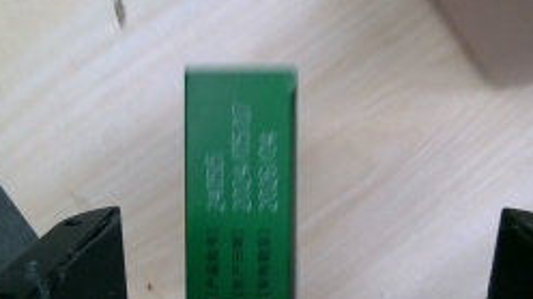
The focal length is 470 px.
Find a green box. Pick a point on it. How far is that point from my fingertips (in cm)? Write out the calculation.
Where the fingertips would meet: at (308, 239), depth ≈ 11.4 cm
Green box: at (241, 100), depth ≈ 11.5 cm
Ahead = object depth - fingertip depth = 11.5 - 11.4 = 0.1 cm
Right of the fingertips ≈ -1.6 cm
Down from the fingertips ≈ -3.4 cm
Distance = √(ahead² + right² + down²) = √(0.1² + (-1.6)² + (-3.4)²) = 3.8 cm
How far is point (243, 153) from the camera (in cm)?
11.6
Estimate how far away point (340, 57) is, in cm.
25.3
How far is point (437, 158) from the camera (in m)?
0.256
